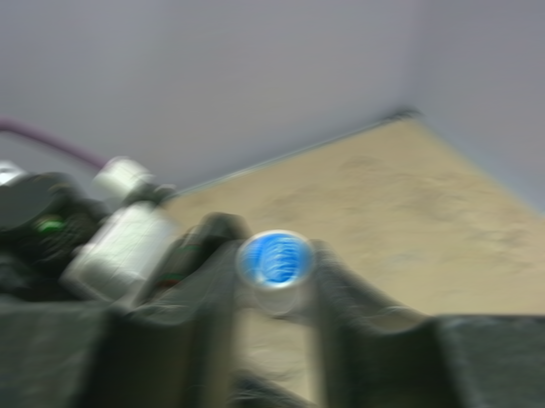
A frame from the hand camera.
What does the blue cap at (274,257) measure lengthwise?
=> roughly 4cm
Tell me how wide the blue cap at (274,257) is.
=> roughly 2cm
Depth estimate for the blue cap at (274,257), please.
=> roughly 13cm
